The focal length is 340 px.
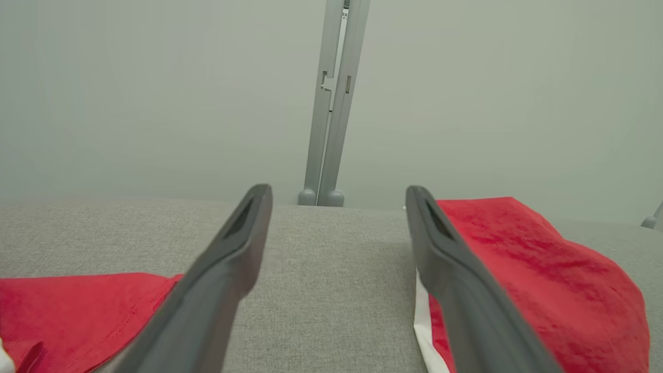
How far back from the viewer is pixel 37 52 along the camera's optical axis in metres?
0.564

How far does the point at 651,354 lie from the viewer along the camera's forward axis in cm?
29.5

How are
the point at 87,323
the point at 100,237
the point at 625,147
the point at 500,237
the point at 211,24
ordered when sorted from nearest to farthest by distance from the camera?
the point at 87,323, the point at 500,237, the point at 100,237, the point at 211,24, the point at 625,147

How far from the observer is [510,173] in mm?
820

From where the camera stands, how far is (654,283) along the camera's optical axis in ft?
1.332

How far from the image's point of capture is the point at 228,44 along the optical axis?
60.7cm

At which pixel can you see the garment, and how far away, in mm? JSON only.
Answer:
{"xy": [561, 299], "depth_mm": 264}

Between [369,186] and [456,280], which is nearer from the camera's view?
[456,280]

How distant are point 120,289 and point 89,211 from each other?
17.3cm

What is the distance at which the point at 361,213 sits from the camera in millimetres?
478

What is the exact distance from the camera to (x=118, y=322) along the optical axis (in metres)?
0.240

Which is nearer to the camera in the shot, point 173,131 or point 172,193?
point 173,131

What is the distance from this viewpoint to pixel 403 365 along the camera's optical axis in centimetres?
25.1

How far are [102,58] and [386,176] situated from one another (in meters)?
0.612

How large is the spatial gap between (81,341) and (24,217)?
0.224 metres

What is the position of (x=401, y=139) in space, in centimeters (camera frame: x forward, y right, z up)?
(74.1, 15.4, 10.6)

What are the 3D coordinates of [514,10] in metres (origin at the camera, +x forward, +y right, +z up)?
(0.646, 0.362, 0.348)

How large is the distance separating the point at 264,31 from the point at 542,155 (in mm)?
698
